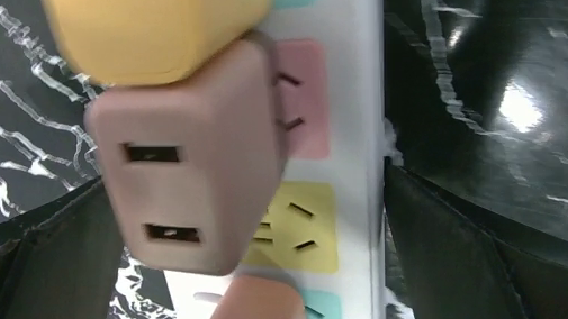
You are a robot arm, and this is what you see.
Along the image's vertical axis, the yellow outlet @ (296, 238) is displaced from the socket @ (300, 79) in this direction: down.
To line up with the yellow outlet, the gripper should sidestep right.
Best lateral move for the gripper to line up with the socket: right.
